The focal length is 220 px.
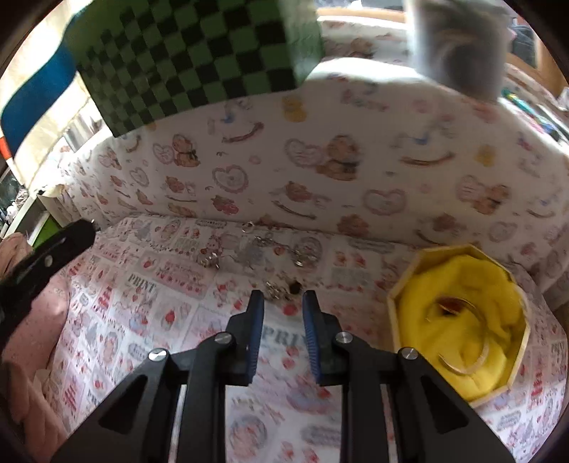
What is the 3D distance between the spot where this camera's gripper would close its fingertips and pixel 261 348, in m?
0.056

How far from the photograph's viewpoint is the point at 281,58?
0.077m

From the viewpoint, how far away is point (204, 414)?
43 mm

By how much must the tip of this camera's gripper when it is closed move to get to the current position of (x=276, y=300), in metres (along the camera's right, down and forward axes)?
(-0.007, 0.014, 0.049)

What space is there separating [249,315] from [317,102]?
123mm

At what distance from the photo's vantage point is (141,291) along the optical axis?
0.651ft

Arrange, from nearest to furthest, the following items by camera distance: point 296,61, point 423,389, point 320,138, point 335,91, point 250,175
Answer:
point 423,389 < point 296,61 < point 335,91 < point 320,138 < point 250,175

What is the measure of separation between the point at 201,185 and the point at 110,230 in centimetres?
26.6

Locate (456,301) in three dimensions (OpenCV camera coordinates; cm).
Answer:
(14.0, 4.9, 13.0)

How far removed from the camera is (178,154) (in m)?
0.174

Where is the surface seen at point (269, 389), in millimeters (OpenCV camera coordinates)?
(-10, 109, 133)

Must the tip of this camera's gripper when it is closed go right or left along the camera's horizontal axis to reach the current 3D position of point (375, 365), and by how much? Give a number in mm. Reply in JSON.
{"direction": "right", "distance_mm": 31}

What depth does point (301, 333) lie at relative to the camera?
0.514 ft

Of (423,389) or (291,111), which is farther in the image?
(291,111)

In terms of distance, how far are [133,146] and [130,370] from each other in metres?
0.228

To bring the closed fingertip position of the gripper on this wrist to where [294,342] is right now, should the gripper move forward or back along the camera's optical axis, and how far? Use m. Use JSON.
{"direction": "forward", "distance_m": 0.024}

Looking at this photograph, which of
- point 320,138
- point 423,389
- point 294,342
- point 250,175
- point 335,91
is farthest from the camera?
point 250,175

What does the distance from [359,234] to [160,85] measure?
205mm

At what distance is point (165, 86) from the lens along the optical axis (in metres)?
0.096

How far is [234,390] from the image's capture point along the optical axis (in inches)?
5.33

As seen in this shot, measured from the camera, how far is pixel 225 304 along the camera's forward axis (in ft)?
0.598

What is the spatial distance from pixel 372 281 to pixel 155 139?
9.16 inches

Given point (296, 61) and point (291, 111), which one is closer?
point (296, 61)

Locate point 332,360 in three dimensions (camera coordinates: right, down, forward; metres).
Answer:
(0.018, 0.045, 0.071)

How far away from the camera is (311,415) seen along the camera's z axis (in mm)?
114

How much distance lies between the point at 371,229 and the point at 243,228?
0.427ft

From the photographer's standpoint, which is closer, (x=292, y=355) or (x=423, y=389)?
(x=423, y=389)
